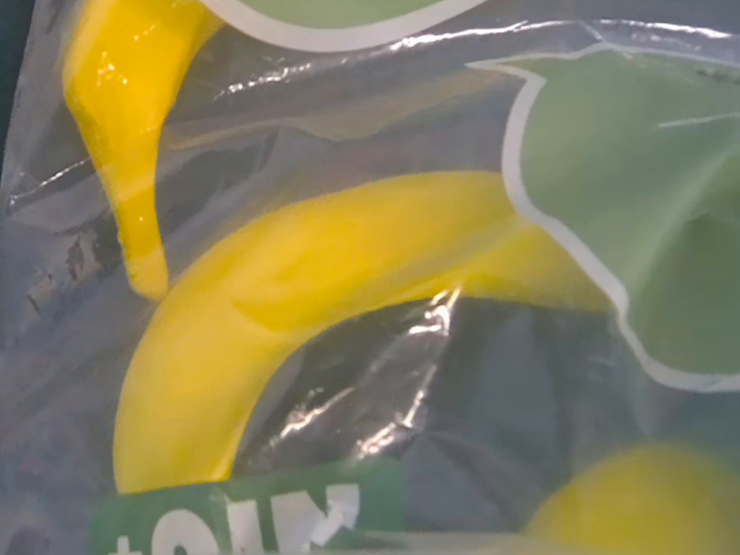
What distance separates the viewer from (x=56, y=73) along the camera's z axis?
15.0 cm

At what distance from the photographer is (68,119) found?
0.482ft

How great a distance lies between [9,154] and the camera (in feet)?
0.467

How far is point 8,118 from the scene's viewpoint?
0.144 metres

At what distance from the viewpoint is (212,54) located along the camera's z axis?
146mm

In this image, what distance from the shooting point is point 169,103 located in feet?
0.465

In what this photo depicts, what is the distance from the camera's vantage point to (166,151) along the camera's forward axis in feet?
0.484
